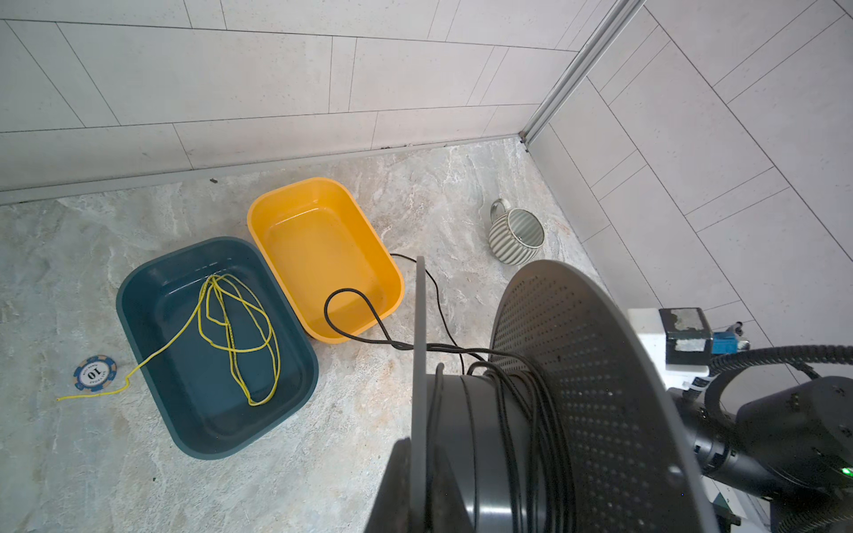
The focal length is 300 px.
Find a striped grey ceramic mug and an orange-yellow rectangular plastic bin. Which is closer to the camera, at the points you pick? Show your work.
Striped grey ceramic mug: pixel (522, 226), depth ≈ 61.1 cm
Orange-yellow rectangular plastic bin: pixel (312, 232), depth ≈ 51.5 cm
Comparison: 51.5 < 61.1
Answer: orange-yellow rectangular plastic bin
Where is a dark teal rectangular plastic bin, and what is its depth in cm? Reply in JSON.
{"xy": [211, 420], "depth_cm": 38.1}
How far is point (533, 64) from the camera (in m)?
0.635
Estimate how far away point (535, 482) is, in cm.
11.5
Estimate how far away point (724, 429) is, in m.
0.247
